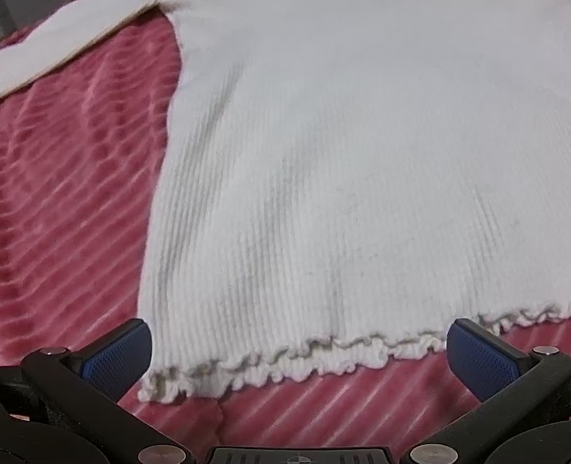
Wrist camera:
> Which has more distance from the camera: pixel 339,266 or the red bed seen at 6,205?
red bed seen at 6,205
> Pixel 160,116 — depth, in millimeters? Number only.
316
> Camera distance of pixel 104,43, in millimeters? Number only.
394
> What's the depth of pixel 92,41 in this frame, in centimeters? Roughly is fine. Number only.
39
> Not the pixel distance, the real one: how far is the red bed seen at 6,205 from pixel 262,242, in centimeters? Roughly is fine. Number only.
20
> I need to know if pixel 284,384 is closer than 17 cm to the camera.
No
